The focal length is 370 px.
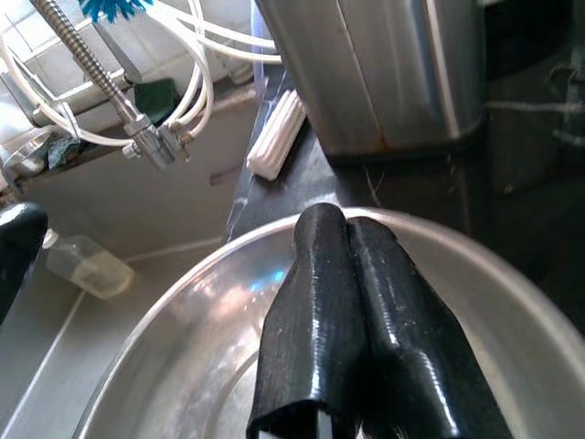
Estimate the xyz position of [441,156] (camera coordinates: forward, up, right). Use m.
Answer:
(0.225, 0.035, 0.091)

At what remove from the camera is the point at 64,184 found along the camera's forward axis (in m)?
0.579

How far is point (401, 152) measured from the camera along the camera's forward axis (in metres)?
0.228

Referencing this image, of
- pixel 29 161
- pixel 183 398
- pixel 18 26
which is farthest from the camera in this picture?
pixel 29 161

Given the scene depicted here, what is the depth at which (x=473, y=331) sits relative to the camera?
0.450ft

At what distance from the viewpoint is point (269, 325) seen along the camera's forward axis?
0.062 meters

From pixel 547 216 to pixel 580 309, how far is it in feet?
0.169

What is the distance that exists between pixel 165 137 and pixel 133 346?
0.219 metres

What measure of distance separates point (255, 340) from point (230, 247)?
0.050 meters

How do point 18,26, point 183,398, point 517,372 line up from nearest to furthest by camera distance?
1. point 517,372
2. point 183,398
3. point 18,26

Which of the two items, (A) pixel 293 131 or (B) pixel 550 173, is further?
(A) pixel 293 131

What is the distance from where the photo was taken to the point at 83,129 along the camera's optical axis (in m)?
0.525

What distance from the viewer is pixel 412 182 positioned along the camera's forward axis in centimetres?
22.2

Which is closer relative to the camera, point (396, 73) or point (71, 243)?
point (396, 73)

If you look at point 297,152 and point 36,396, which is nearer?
point 297,152

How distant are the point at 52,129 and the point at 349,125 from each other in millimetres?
542

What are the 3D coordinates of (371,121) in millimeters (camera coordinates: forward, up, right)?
(217, 55, 46)

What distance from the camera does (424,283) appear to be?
67mm

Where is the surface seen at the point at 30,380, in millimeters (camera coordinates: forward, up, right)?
(588, -274, -431)

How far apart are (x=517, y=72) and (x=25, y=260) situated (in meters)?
0.315

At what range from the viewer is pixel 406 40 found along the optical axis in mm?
179

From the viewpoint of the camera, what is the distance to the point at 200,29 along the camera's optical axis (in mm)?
358

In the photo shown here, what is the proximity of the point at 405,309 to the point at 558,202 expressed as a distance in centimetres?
16.1
